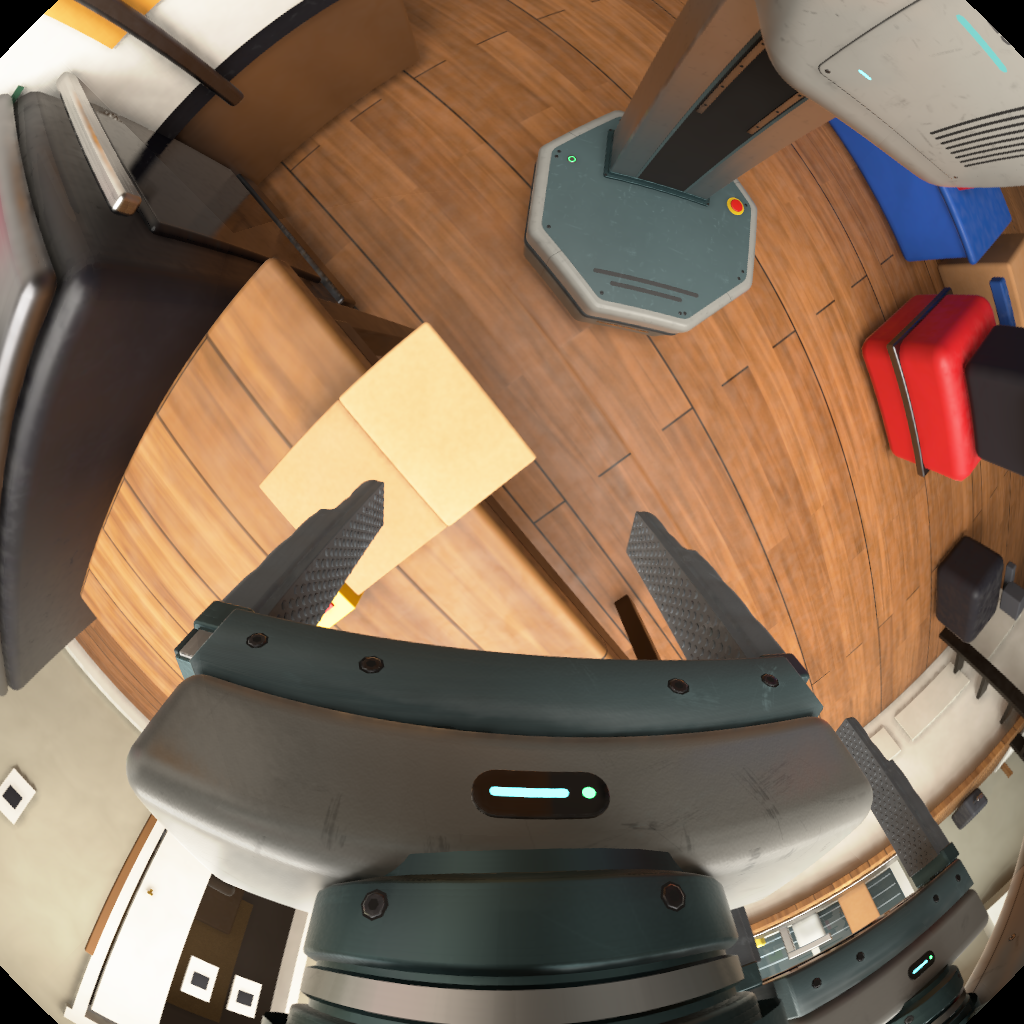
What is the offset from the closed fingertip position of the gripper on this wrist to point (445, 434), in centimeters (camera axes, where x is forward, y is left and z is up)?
(6.0, 4.3, 5.4)

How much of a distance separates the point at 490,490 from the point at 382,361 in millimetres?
114

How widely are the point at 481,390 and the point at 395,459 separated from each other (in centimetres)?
7.4

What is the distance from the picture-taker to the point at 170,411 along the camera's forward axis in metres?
0.346

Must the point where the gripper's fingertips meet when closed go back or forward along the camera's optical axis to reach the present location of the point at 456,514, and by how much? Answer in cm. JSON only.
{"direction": "forward", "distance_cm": 7.7}

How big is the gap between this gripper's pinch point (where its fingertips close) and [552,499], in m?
1.018

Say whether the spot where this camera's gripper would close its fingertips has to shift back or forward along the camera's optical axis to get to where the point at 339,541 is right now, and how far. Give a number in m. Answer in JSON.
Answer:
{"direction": "back", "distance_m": 0.066}

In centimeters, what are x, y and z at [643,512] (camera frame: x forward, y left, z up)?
(20.5, -6.8, 0.0)

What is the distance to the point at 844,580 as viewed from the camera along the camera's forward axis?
53.87 inches

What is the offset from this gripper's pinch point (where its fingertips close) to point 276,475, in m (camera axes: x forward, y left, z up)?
(0.067, 0.176, 0.031)

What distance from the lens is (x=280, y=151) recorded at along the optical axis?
0.750m

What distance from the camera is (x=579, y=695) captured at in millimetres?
68

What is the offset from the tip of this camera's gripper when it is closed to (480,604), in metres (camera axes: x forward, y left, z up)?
(0.224, 0.032, -0.096)

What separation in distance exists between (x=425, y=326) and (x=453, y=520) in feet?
0.439

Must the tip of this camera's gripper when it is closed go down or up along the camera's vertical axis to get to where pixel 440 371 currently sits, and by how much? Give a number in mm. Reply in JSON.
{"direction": "up", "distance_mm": 95}

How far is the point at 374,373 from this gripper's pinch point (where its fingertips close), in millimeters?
137

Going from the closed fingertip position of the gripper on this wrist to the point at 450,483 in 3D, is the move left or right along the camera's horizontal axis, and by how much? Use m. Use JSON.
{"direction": "left", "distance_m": 0.040}

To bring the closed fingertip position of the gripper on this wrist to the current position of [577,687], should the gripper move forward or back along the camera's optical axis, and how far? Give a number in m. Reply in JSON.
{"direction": "back", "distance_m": 0.138}

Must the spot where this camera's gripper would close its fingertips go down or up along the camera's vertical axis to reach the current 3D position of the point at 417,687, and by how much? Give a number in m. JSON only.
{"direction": "down", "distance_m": 0.027}

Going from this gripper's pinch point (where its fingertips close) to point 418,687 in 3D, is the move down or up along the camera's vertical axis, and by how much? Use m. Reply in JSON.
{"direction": "down", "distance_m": 0.027}
